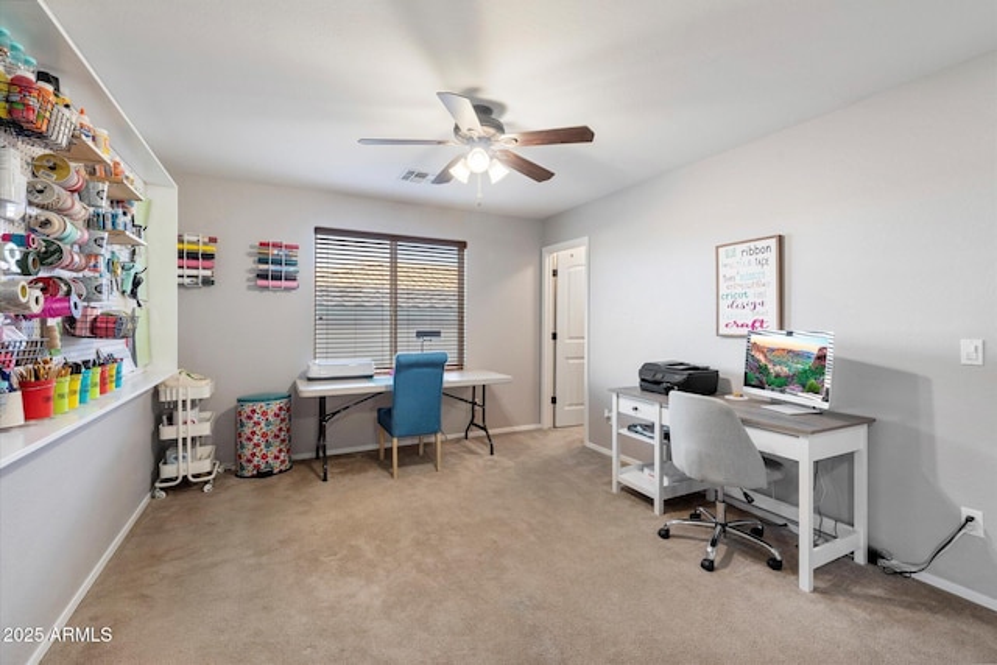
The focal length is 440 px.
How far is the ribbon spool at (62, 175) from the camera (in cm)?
169.1
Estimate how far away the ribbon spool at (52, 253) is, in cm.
164.6
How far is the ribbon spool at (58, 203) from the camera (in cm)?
161.4
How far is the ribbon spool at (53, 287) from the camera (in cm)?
168.0
